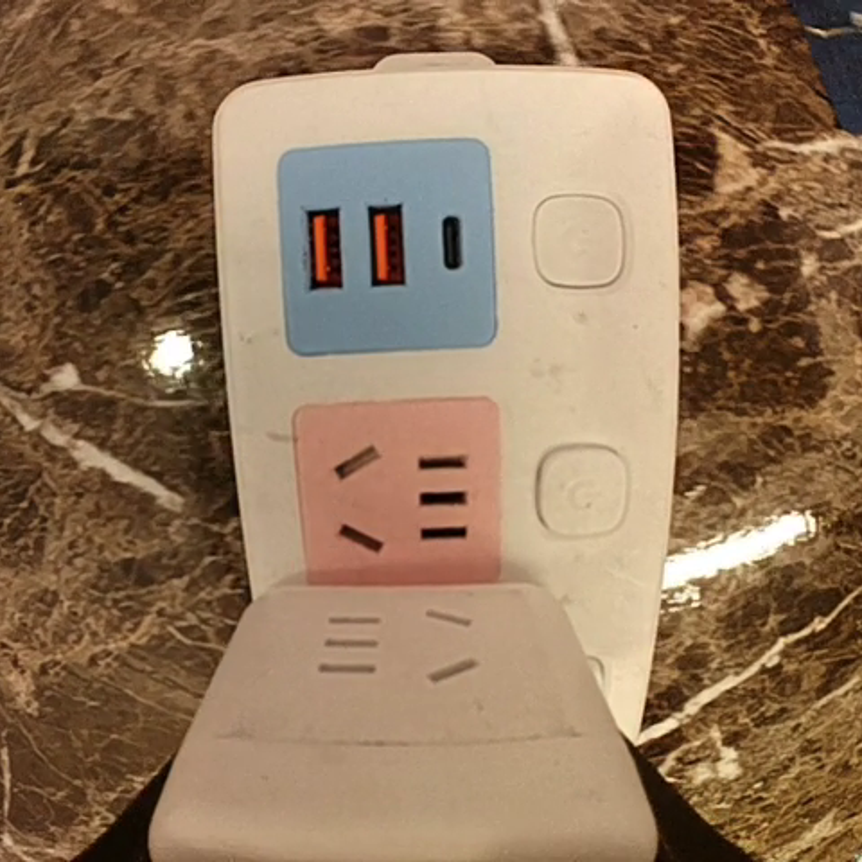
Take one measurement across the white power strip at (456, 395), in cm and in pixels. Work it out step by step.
Actual span ≈ 7.5 cm
Opposite edges: (230, 395), (676, 395)
Span in the image = 676 - 230 = 446 px
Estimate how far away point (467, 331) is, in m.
0.10
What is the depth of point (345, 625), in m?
0.09
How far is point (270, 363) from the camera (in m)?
0.10
